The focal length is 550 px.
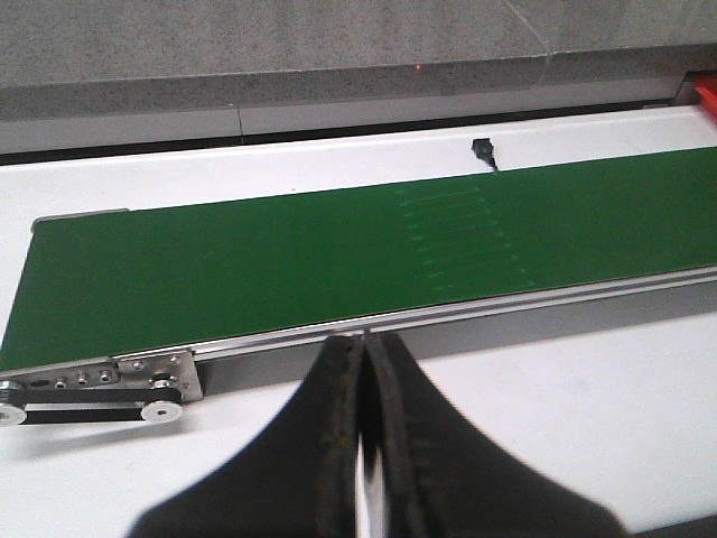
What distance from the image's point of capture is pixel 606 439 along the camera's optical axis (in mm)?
418

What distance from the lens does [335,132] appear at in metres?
0.685

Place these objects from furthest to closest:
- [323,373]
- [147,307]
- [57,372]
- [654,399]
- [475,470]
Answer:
[654,399] → [147,307] → [57,372] → [323,373] → [475,470]

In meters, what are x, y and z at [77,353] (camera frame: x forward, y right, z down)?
(0.377, -0.191, 0.074)

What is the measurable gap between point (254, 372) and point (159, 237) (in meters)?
0.137

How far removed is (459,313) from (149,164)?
0.409m

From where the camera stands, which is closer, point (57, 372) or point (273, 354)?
point (57, 372)

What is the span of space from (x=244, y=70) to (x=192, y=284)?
0.928 feet

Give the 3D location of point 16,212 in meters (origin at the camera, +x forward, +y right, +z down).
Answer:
(0.571, -0.353, -0.033)

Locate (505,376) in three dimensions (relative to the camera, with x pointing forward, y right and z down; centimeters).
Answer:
(45.5, 12.1, 10.9)

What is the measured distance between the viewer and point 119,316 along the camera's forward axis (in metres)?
0.400

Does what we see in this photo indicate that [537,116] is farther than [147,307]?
Yes

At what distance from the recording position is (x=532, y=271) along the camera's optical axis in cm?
44.0

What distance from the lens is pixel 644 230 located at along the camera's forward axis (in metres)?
0.474

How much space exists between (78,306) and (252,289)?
12.5 centimetres

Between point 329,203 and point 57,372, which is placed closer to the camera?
point 57,372

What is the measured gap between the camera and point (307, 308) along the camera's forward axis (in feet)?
1.344

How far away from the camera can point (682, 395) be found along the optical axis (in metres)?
0.444

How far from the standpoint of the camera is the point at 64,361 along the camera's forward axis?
37.2 centimetres

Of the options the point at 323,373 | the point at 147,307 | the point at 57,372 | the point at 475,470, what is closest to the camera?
the point at 475,470

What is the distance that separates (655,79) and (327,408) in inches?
30.91

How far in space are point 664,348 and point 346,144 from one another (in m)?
0.403

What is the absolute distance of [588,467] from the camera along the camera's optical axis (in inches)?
15.89
